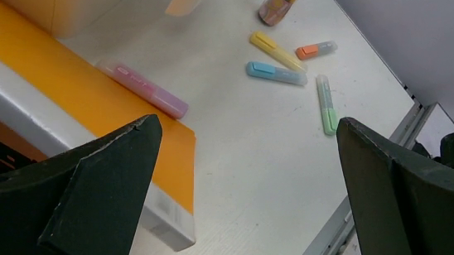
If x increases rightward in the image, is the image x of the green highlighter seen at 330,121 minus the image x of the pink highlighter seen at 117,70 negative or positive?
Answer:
Positive.
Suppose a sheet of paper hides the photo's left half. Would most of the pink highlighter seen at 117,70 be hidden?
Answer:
Yes.
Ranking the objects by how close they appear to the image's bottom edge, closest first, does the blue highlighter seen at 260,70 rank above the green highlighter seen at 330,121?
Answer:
No.
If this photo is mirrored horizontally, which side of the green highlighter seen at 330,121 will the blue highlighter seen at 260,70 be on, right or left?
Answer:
Right.
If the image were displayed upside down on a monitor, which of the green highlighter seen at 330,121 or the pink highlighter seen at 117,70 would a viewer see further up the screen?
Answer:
The green highlighter.
